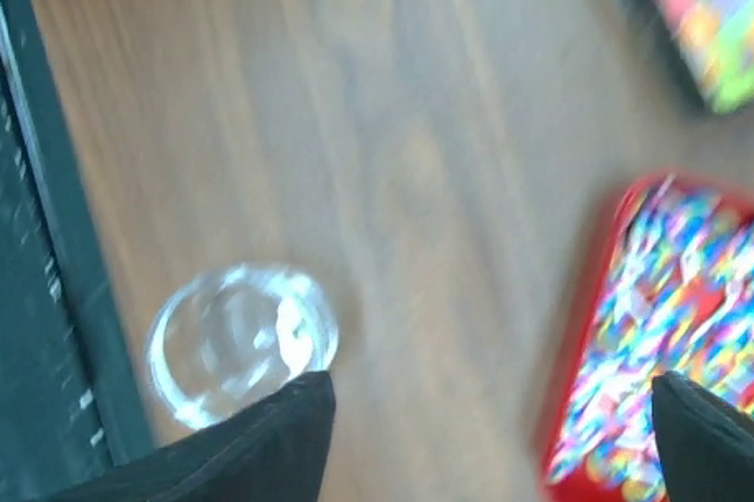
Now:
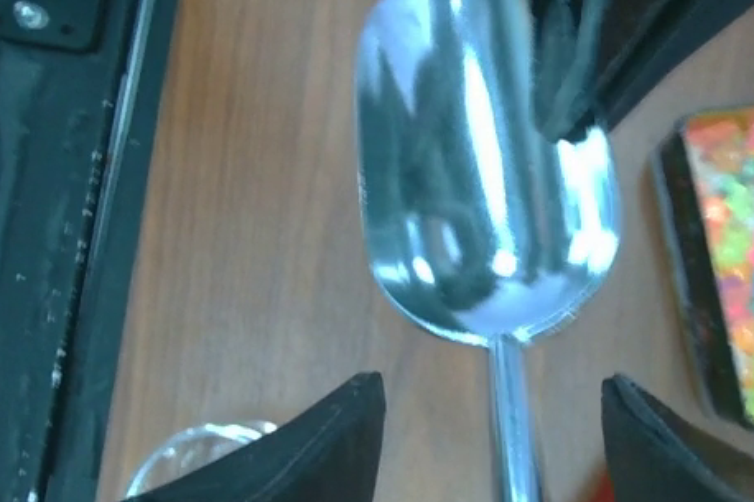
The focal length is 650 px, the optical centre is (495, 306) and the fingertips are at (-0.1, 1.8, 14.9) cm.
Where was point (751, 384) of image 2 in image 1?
[713, 81]
